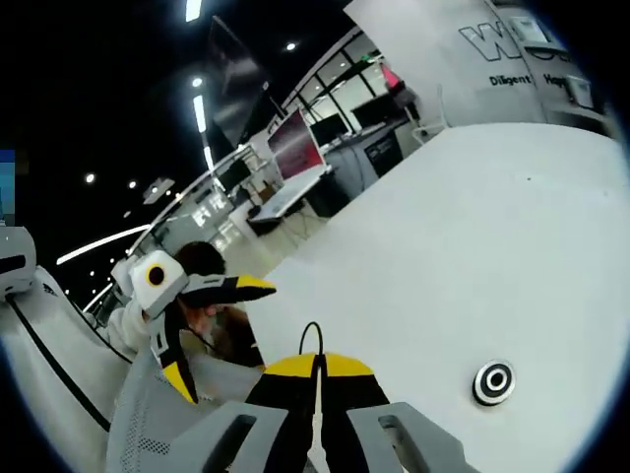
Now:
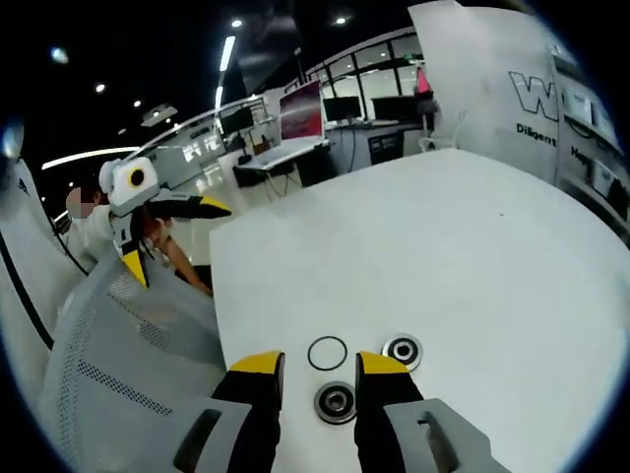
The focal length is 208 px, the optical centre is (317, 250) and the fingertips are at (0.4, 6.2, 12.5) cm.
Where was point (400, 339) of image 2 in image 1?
[491, 367]
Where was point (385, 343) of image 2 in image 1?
[476, 375]
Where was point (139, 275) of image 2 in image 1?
[182, 391]
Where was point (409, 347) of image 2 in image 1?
[502, 374]
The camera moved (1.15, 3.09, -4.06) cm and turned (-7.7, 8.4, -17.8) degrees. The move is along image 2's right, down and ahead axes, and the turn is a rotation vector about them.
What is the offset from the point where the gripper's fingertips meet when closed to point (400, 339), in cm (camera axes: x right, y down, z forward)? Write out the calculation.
In image 1: (491, 367)
Lens distortion: too large to triangulate
Depth ≈ 18.5 cm
Right of the camera ≈ 8.3 cm
Down from the camera ≈ 9.0 cm
Offset = (right, down, depth) - fingertips = (8.3, 9.0, 18.5) - (0.4, 6.2, 12.5) = (7.9, 2.8, 6.0) cm
Would the fingertips close on that exact spot? no
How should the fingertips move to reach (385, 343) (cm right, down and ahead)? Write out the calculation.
In image 1: (476, 375)
Lens distortion: too large to triangulate
Depth ≈ 18.7 cm
Right of the camera ≈ 6.8 cm
Down from the camera ≈ 9.3 cm
Offset = (right, down, depth) - fingertips = (6.8, 9.3, 18.7) - (0.4, 6.2, 12.5) = (6.4, 3.1, 6.2) cm
Would the fingertips close on that exact spot? no
